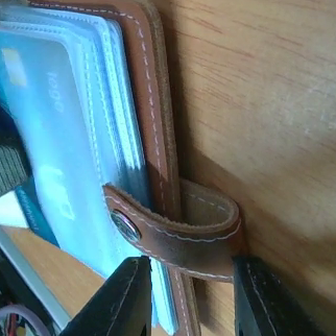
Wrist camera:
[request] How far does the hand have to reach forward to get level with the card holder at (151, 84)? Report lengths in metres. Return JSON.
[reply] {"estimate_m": 0.008}
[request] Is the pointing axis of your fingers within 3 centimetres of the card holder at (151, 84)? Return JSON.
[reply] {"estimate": false}
